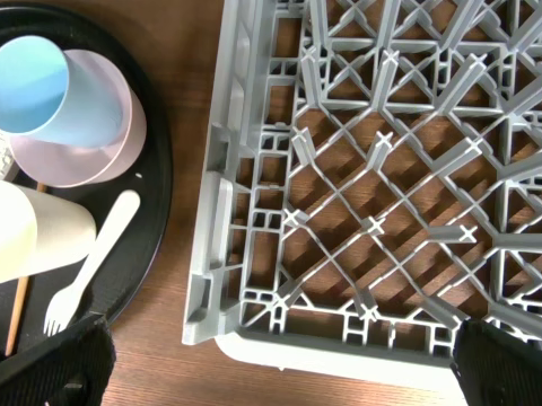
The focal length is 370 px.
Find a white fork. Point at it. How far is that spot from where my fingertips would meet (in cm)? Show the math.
Where the fingertips would meet: pixel (284, 337), depth: about 9.5 cm
White fork: pixel (66, 299), depth: about 34.0 cm
Forward = object depth - fingertip depth = 34.0 - 9.5 = 24.5 cm
Right of the fingertips: about -20.4 cm
Down from the fingertips: about 5.6 cm
Distance = sqrt(forward^2 + right^2 + down^2) = sqrt(24.5^2 + (-20.4)^2 + 5.6^2) = 32.4 cm
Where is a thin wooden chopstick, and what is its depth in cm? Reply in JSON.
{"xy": [20, 298], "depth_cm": 35.1}
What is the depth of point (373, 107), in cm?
30.7
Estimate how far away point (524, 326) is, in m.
0.250
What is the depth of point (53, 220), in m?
0.288
